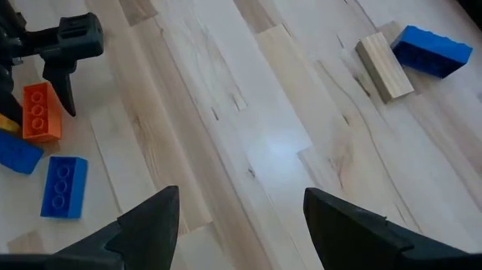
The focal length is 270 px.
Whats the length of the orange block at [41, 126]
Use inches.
2.7 in
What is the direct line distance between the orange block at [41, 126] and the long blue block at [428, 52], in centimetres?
41.6 cm
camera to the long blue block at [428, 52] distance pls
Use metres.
0.270 m
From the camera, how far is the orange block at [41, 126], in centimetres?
29.7 cm
